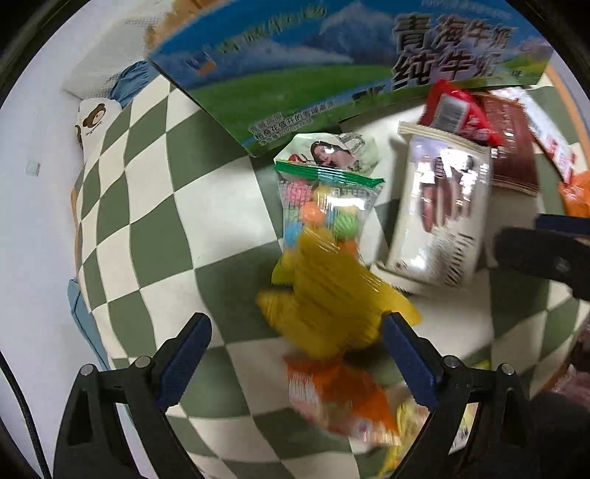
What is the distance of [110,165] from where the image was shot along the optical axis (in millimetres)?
201

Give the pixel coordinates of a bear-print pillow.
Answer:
(92, 121)

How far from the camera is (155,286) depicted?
18.2 centimetres

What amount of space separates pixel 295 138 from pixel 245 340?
15.0cm

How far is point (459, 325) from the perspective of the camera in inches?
4.65

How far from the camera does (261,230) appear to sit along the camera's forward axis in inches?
6.36

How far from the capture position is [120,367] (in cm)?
20.1

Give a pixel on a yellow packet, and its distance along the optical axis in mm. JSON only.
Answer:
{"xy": [331, 306], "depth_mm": 122}

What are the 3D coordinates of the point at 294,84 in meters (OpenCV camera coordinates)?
(-0.001, -0.088, 0.097)

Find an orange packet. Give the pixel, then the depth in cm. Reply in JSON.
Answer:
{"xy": [340, 398], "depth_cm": 11.4}

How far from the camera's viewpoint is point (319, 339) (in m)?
0.126

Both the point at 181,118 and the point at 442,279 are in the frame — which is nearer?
the point at 442,279

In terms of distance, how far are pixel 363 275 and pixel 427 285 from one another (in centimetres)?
4.8

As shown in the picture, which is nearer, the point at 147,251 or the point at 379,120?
the point at 379,120

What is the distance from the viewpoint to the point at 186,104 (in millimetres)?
176

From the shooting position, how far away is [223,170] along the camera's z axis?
0.550 feet

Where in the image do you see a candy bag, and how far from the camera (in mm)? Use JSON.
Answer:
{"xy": [324, 213], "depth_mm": 135}

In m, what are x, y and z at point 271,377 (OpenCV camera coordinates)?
(-0.019, 0.099, 0.156)

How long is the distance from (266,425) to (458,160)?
257 mm

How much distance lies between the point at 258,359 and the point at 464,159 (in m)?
0.206

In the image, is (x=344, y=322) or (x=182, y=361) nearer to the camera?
(x=182, y=361)
